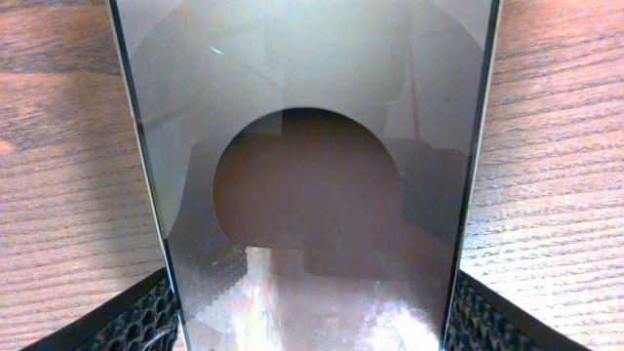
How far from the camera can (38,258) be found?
0.095m

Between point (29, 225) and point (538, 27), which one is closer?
point (538, 27)

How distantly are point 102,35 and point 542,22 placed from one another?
0.101 metres

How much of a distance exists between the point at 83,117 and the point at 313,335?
8.4 cm

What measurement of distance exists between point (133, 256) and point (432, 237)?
0.280 feet

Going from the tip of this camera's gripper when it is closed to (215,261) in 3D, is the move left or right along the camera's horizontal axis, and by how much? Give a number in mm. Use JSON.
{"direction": "left", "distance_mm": 24}

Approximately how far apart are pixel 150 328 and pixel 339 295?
5.0cm

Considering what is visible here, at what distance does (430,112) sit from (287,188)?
36mm

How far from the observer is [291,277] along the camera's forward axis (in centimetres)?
8.2

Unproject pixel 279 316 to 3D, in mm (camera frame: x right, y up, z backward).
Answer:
(-10, -39, -87)

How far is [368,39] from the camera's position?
0.204 feet

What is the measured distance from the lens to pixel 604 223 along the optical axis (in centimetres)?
8.7

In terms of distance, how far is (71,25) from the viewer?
72 mm

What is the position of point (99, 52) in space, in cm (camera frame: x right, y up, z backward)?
(-5.1, 2.9, -7.4)

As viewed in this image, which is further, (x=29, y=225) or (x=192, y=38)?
(x=29, y=225)

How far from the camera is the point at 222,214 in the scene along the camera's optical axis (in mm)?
76

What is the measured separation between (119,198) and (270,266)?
4.7cm

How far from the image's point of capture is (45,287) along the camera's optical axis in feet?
0.323

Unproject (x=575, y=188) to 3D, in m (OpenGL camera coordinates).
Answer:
(0.070, -0.003, -0.084)

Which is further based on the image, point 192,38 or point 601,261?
point 601,261

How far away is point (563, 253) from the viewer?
9.1cm

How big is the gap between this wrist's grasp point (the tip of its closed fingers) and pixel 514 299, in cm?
6.3

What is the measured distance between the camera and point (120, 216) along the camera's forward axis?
89mm

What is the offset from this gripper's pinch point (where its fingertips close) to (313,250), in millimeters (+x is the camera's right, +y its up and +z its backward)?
(1, 15, 16)
